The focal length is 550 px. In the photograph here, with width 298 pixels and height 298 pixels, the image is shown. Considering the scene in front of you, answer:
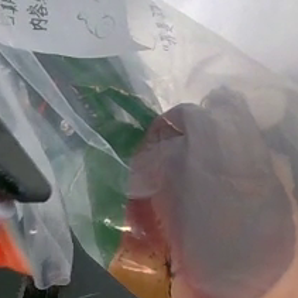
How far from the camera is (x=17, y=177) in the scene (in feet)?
0.334

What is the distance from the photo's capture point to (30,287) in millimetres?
90

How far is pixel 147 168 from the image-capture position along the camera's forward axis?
0.182m

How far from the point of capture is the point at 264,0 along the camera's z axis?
0.399 metres

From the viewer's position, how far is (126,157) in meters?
0.177
